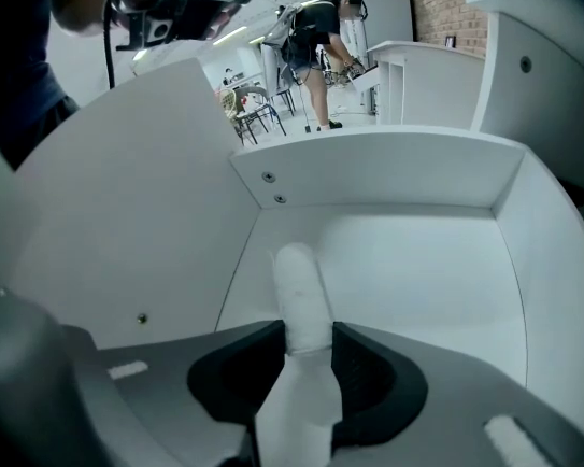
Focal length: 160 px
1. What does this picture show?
A gripper is reaching into a white box-like compartment towards a white, rounded object, with a person and some chairs in the room behind.
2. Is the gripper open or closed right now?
Partly open, around a white object
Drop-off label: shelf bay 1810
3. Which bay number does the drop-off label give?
The label gives bay 1810.
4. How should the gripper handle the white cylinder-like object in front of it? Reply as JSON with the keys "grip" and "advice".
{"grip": "gentle, from both sides", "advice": "Close the fingers slowly so it isn't crushed, then lift it straight up clear of the compartment walls."}
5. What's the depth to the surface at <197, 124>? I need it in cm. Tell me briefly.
It's about 12.4 cm away.
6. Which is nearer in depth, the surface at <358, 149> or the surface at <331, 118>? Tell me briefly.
The surface at <358, 149> is closer to the camera.
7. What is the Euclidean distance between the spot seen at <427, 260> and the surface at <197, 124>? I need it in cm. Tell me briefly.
It's about 24.0 cm.
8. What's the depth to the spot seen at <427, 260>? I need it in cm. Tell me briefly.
It's roughly 11.4 cm from the lens.
